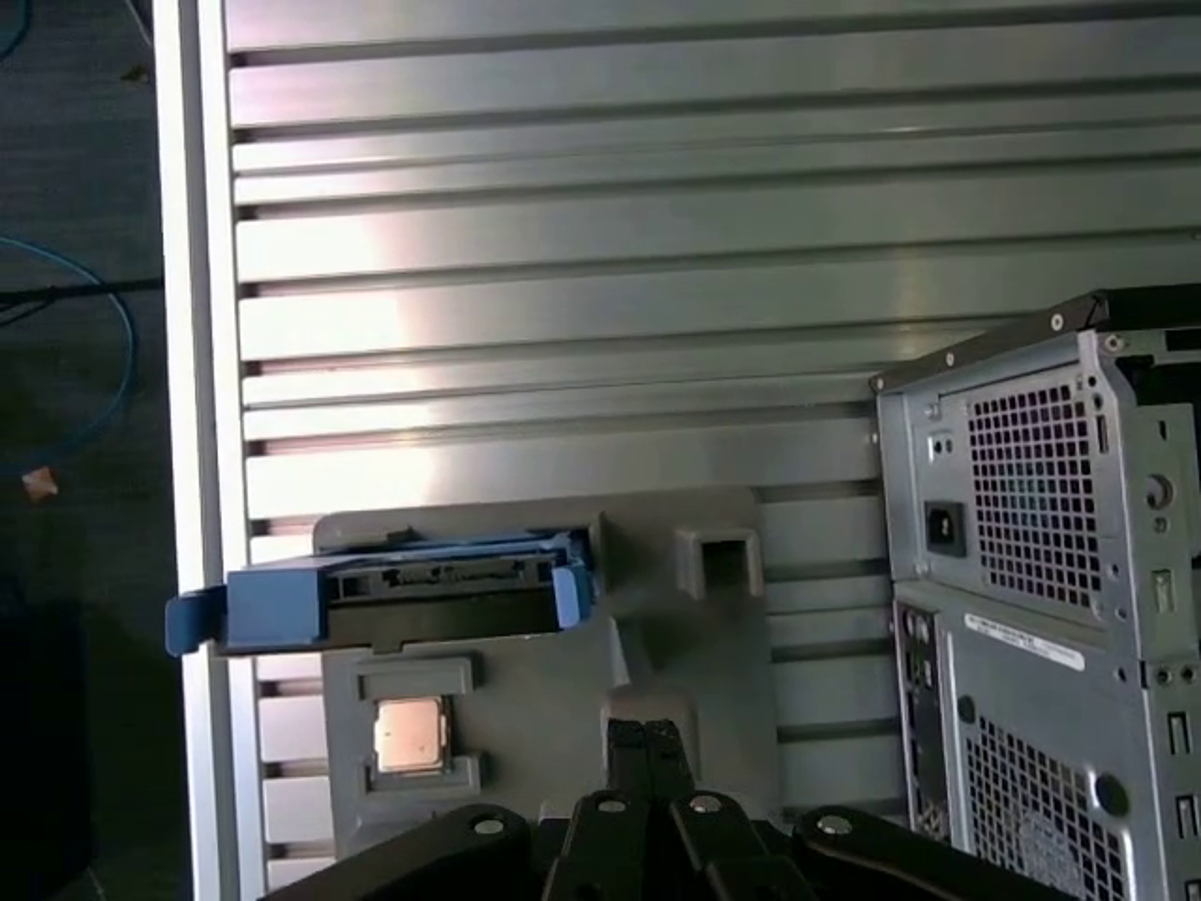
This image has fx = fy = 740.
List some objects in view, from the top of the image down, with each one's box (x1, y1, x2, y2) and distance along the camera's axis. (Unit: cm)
- blue cable: [0, 237, 139, 477], 117.9 cm
- silver computer case: [873, 287, 1201, 901], 25.7 cm

